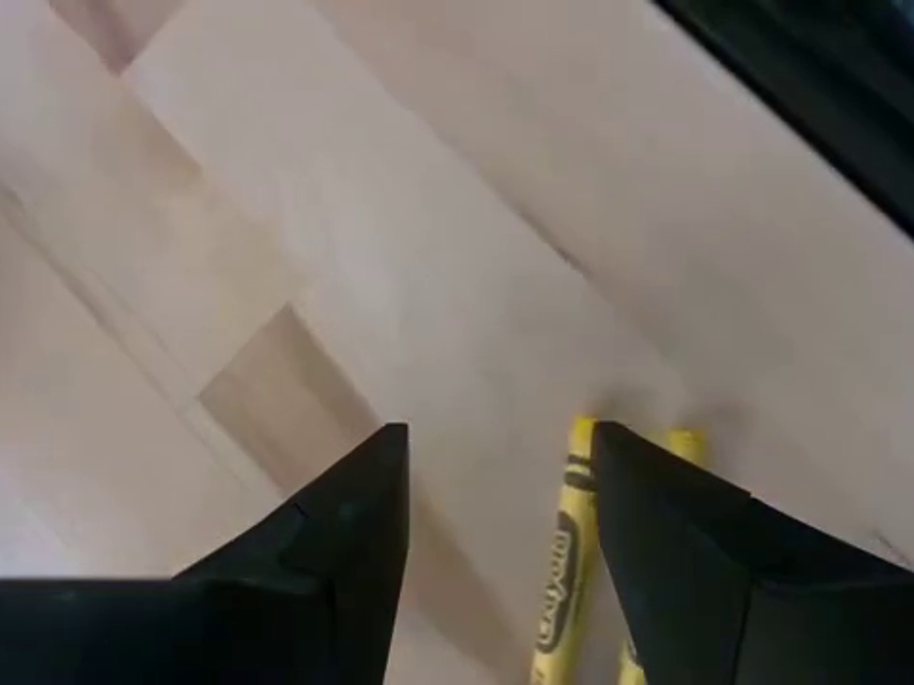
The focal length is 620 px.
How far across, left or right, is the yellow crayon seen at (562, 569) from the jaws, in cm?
Roughly 1.3 centimeters to the right for the yellow crayon seen at (562, 569).
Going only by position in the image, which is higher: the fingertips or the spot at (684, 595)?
In the image, the fingertips appear higher than the spot at (684, 595).
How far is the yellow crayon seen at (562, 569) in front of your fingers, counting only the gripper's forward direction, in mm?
That'd be 6 millimeters.
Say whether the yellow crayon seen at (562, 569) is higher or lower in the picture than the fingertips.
The yellow crayon seen at (562, 569) is lower in the picture.
